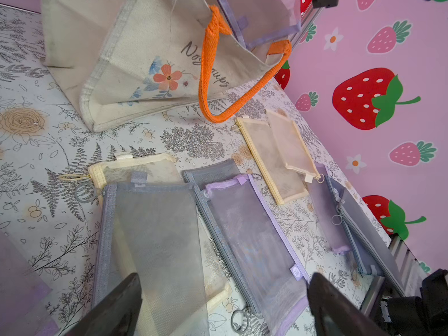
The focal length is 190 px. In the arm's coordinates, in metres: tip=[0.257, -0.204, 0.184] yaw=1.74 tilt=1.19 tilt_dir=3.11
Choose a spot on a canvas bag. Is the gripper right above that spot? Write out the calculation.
Canvas bag: at (129, 46)
Spot straight below the gripper: (157, 310)
Error right in the image: about -0.110 m
Error up in the image: about 0.228 m
Image right, in the arm's axes = (cos(yaw), sin(yaw)) = (cos(1.74), sin(1.74)) = (-0.168, 0.986)
Image up, in the arm's axes = (-sin(yaw), cos(yaw)) = (-0.986, -0.168)
Move = error right * image right + error up * image up = -0.110 * (-0.168, 0.986) + 0.228 * (-0.986, -0.168) = (-0.206, -0.147) m
Goal = tip + move = (0.257, -0.204) + (-0.206, -0.147) = (0.051, -0.351) m
Distance to move = sqrt((-0.206)^2 + (-0.147)^2) = 0.253 m
Lined up (within 0.02 m)? 0.253 >= 0.02, so no
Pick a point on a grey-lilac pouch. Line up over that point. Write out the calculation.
Grey-lilac pouch: at (273, 271)
Spot straight below the gripper: (157, 310)
Error right in the image: about 0.177 m
Error up in the image: about 0.056 m
Image right, in the arm's axes = (cos(yaw), sin(yaw)) = (cos(1.74), sin(1.74)) = (-0.168, 0.986)
Image up, in the arm's axes = (-sin(yaw), cos(yaw)) = (-0.986, -0.168)
Move = error right * image right + error up * image up = 0.177 * (-0.168, 0.986) + 0.056 * (-0.986, -0.168) = (-0.085, 0.165) m
Goal = tip + move = (0.257, -0.204) + (-0.085, 0.165) = (0.172, -0.039) m
Distance to move = sqrt((-0.085)^2 + 0.165^2) = 0.186 m
Lined up before moving (within 0.02 m)? 0.186 >= 0.02, so no
